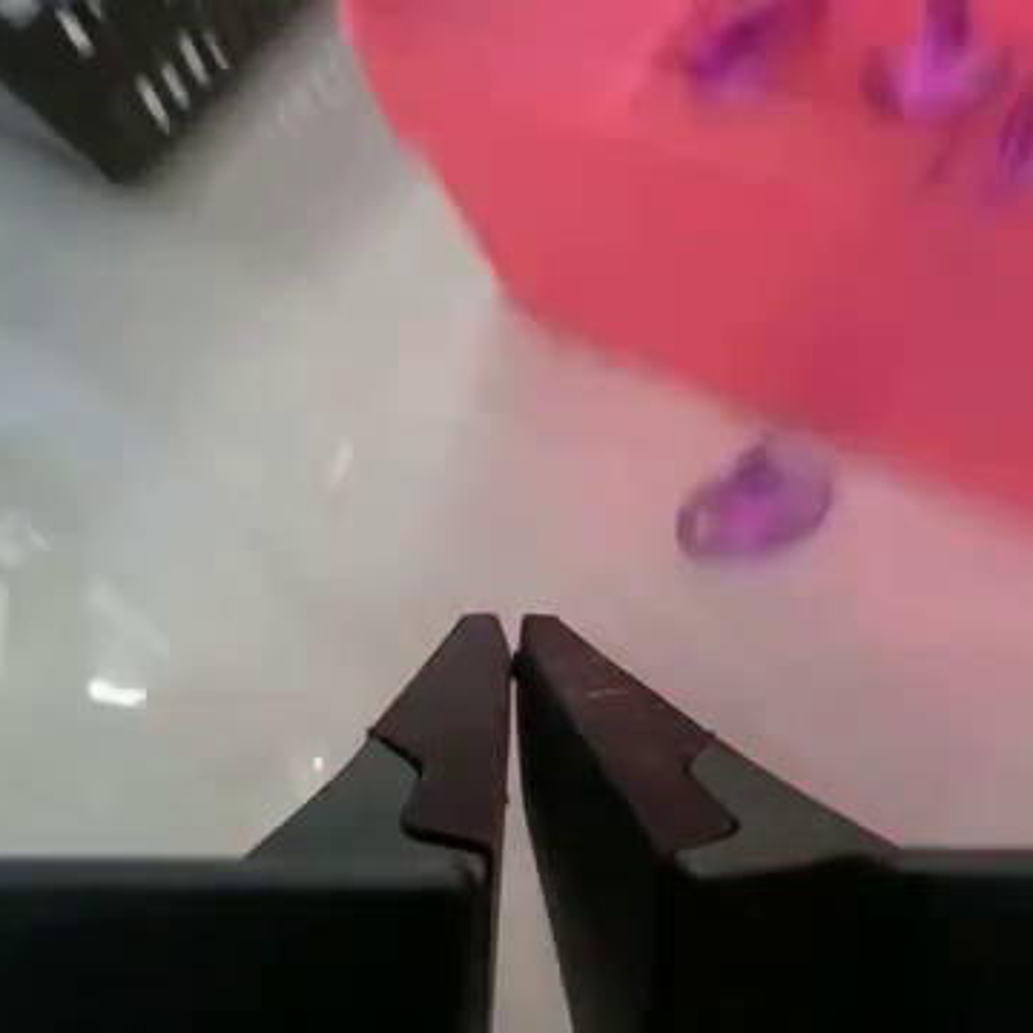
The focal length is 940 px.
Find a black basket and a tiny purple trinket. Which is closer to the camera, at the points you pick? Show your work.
Black basket: pixel (110, 67), depth ≈ 19.2 cm
Tiny purple trinket: pixel (753, 512), depth ≈ 14.8 cm
Depths: 14.8 < 19.2
Answer: tiny purple trinket
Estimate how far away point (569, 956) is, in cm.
8.5
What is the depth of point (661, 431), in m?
0.158
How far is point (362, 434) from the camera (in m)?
0.174
